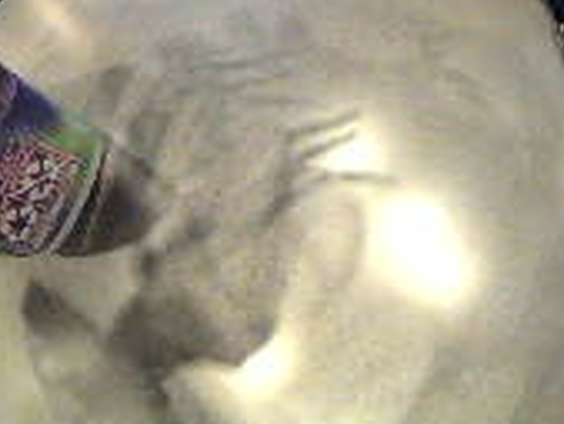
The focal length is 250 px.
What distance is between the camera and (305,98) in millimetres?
99

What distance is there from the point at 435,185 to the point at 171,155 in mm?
107

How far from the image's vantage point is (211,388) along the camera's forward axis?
0.077 metres

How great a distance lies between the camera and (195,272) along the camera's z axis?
0.278 feet

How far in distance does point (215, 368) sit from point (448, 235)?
0.099 m

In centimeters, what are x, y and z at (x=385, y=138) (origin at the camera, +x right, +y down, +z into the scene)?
(4.2, -2.8, 9.7)

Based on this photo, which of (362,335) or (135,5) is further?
(135,5)

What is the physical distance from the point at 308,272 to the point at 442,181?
64 mm

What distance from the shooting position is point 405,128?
3.87 inches

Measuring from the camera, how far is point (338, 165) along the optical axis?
9.4cm

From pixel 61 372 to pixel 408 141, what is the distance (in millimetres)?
181

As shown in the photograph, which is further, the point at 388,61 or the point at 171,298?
the point at 388,61

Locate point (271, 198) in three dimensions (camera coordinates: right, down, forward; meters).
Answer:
(-0.003, -0.005, 0.090)

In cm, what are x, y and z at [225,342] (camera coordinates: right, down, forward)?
(-1.8, 4.6, 8.0)

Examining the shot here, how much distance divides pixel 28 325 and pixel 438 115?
0.718ft

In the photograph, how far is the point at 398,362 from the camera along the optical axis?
8.2 cm

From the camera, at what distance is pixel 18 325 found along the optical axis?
0.076 m

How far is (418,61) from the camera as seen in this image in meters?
0.106

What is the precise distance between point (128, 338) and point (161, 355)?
0.60 inches

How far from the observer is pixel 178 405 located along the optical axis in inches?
2.93

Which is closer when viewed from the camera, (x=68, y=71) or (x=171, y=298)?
(x=171, y=298)
